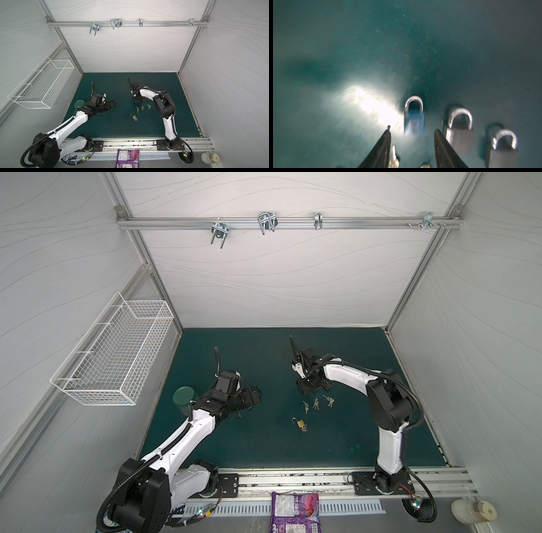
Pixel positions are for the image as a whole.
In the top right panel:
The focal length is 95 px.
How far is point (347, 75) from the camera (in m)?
0.116
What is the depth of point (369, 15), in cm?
10.3
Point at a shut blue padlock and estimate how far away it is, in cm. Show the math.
Pixel: (414, 122)
Edges: (414, 134), (414, 95)
Size in pixels = 134 - 95 = 39 px
Actual size ≈ 4.4 cm
Depth = focal length × actual size / size in pixels = 95 × 4.4 / 39 = 10.7 cm
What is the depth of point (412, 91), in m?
0.115
